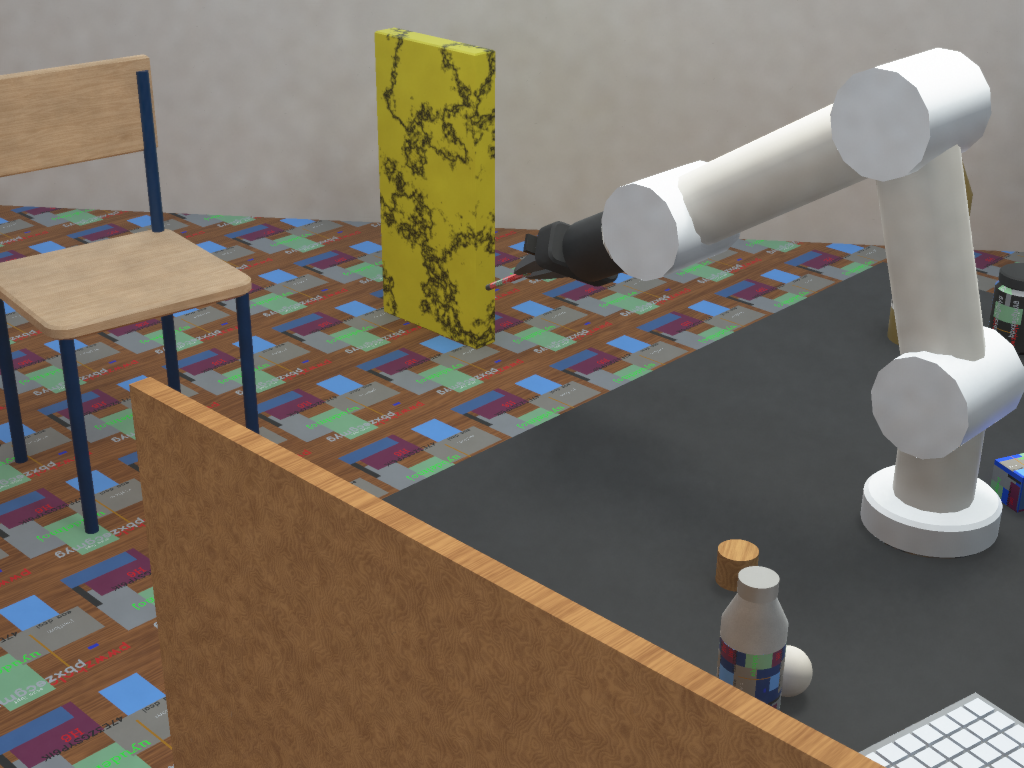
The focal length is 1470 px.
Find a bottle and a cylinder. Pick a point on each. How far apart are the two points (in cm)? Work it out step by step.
Bottle: at (754, 637), depth ≈ 107.0 cm
Cylinder: at (734, 561), depth ≈ 127.4 cm
Difference across the image ≈ 3.5 cm
Depth difference = 127.4 - 107.0 = 20.4 cm
Distance = √(difference across the image² + depth difference²) = √(3.5² + 20.4²) = 20.7 cm
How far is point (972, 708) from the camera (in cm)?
111.4
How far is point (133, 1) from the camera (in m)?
4.519
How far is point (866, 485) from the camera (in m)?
1.391
